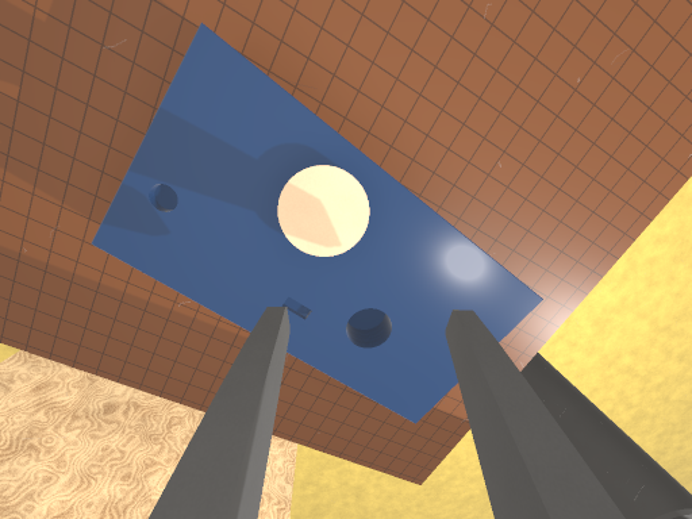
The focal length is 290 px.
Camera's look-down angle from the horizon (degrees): 70°
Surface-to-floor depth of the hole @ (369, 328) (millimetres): 19mm
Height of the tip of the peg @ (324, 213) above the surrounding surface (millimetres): 8mm
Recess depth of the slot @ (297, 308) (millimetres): 3mm
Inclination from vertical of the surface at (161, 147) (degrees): 90°
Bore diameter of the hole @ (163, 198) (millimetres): 13mm
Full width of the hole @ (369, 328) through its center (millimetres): 26mm
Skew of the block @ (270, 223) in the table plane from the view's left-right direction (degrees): 37°
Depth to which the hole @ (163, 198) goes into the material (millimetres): 5mm
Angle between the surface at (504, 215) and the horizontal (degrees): 0°
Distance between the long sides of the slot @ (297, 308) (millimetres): 7mm
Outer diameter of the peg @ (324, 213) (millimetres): 43mm
